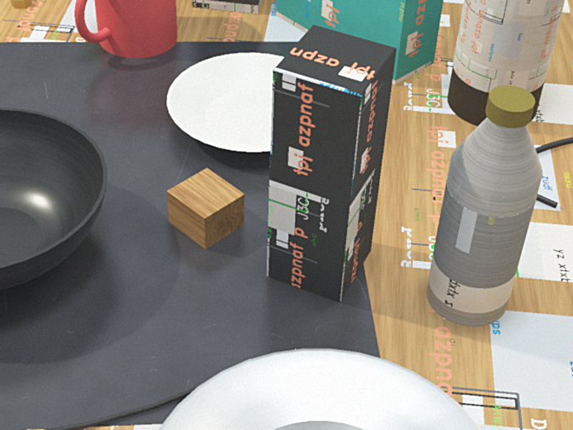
| estimated depth of pixel (212, 142) | 33.7 inches. |
| estimated depth of the bottle at (486, 213) | 25.9 inches. |
| estimated depth of the block at (205, 208) | 30.4 inches. |
| estimated depth of the box at (327, 158) | 26.1 inches. |
